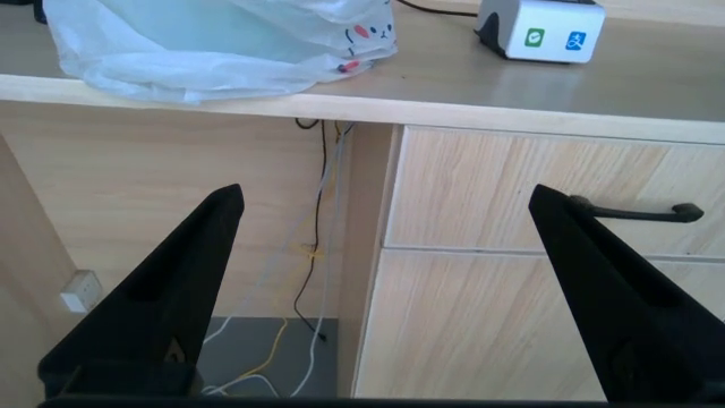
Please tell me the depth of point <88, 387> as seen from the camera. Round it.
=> 6cm
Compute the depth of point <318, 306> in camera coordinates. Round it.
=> 114cm
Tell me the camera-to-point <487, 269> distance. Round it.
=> 40cm
